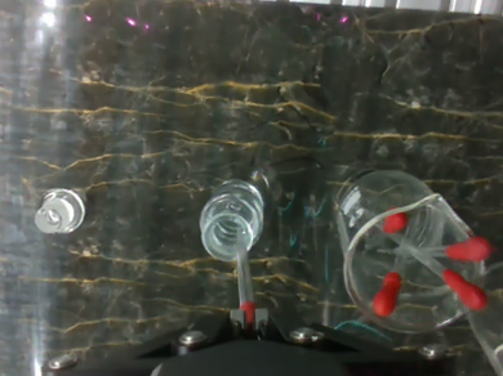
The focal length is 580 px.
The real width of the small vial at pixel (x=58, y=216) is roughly four centimetres.
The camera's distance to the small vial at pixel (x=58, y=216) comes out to forty-seven centimetres.
